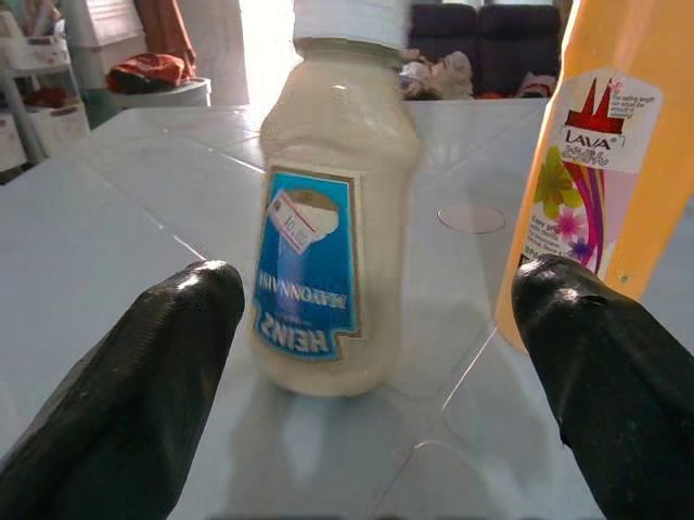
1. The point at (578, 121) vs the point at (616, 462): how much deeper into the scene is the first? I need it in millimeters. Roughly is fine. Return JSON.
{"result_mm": 79}
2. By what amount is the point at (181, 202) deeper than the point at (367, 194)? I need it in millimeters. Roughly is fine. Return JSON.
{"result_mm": 214}
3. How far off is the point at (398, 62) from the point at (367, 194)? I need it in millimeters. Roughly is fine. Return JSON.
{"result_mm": 43}
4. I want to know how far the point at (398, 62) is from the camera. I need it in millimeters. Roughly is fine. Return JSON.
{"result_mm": 138}
